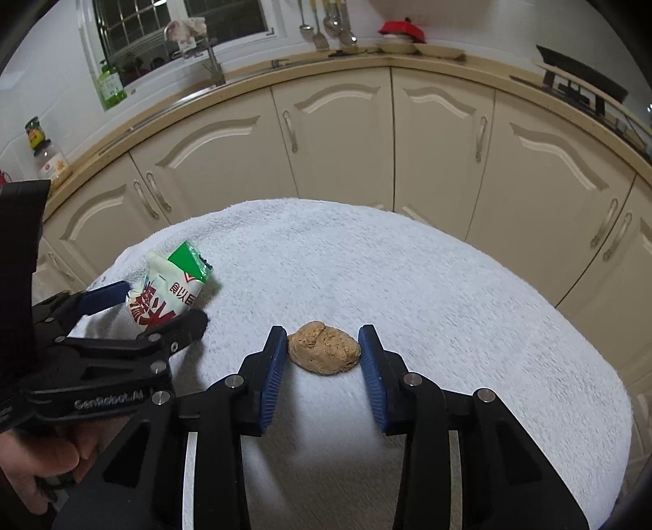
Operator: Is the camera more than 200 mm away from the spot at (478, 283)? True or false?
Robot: False.
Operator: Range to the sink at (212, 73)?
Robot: Maybe 698 mm.
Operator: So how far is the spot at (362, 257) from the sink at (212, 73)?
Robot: It's about 1029 mm.
